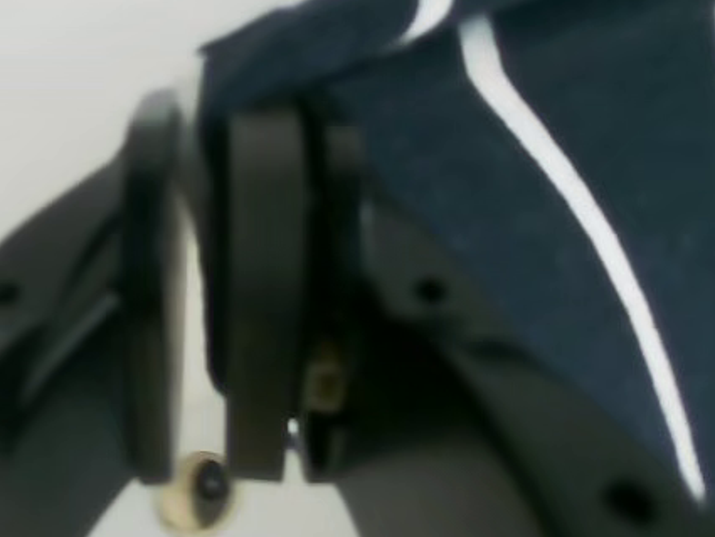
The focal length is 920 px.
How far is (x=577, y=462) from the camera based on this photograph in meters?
0.071

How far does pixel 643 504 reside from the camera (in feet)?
0.225

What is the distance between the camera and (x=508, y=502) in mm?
70

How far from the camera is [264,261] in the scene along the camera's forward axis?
0.095 metres

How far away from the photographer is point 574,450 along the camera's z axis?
0.072 metres

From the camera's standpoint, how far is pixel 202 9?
0.536m

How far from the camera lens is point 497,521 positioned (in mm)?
72
